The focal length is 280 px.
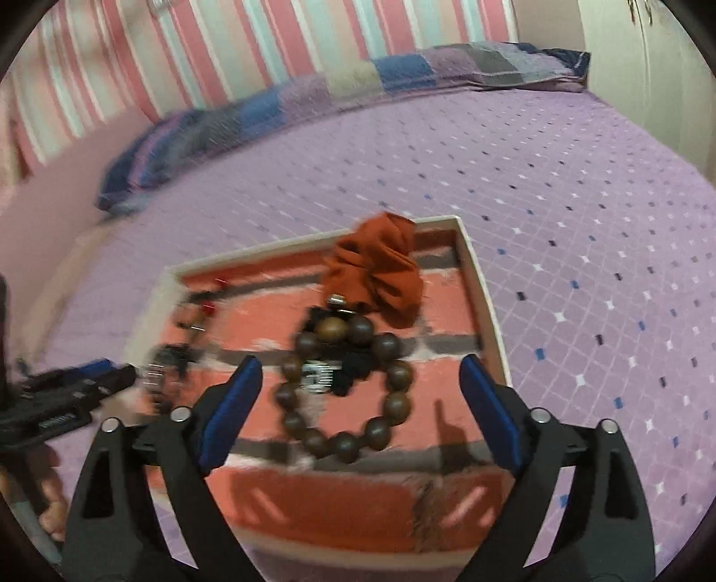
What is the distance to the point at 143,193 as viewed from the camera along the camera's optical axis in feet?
2.971

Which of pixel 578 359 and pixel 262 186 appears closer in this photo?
pixel 578 359

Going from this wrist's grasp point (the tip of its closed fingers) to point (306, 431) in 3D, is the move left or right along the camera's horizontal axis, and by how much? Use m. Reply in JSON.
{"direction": "left", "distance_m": 0.031}

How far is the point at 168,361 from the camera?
21.7cm

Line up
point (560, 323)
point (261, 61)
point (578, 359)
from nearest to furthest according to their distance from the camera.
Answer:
point (578, 359)
point (560, 323)
point (261, 61)

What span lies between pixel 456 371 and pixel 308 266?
0.550ft

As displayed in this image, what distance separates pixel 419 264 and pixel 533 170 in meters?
0.230

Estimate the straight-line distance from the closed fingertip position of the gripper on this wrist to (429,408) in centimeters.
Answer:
6.4

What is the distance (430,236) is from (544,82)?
92.6 cm

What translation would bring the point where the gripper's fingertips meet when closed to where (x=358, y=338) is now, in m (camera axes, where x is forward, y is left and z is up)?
(0.045, 0.000, 0.003)

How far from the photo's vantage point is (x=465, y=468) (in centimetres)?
12.3

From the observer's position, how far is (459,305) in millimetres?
200

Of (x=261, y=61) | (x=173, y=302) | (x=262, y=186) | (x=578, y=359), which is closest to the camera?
(x=578, y=359)

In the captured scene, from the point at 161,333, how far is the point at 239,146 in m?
0.770

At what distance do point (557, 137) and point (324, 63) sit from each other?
4.119 feet

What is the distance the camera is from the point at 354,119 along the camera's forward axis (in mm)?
633

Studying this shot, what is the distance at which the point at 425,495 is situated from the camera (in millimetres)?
119

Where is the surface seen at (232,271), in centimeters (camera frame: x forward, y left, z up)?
(28.0, 13.6, 1.5)

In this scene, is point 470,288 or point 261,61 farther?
point 261,61

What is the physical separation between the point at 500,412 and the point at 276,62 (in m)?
1.635

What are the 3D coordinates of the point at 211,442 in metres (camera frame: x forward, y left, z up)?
(0.064, 0.043, -0.046)

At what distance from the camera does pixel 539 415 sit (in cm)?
6.6

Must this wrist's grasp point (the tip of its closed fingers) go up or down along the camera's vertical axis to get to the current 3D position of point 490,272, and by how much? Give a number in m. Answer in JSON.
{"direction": "up", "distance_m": 0.047}

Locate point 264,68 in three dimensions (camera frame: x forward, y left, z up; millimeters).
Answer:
(1082, 497, 1157)

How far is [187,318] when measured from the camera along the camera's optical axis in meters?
0.269

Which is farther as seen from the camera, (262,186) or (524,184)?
(262,186)

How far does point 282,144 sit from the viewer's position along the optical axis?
647 millimetres
